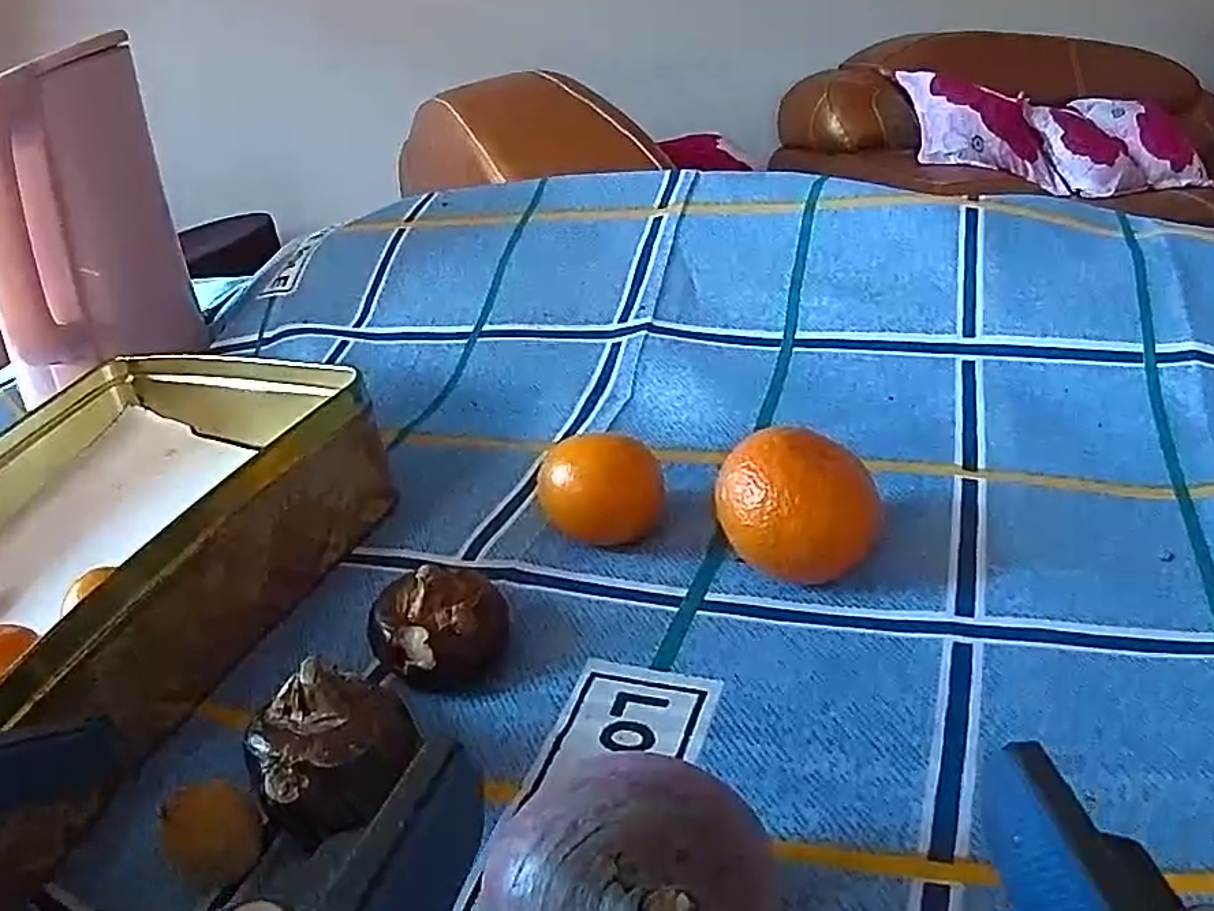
- A scanner reads this picture one horizontal line at a time, beginning with the top line. Which of the orange seen at x=798, y=507 or the large purple fruit seen at x=631, y=883 does it reach first?
- the orange
- If my eyes are on the orange seen at x=798, y=507 and I'm where the camera is, should I glance left or right to spot the pink jug?
- left
- Pushed sideways the short way to the frame's border, which border does the pink jug hit, right or left?
- left
- If a hook dragged the orange seen at x=798, y=507 horizontally until it reached the nearer side edge of the picture, would it move right or left?
- right
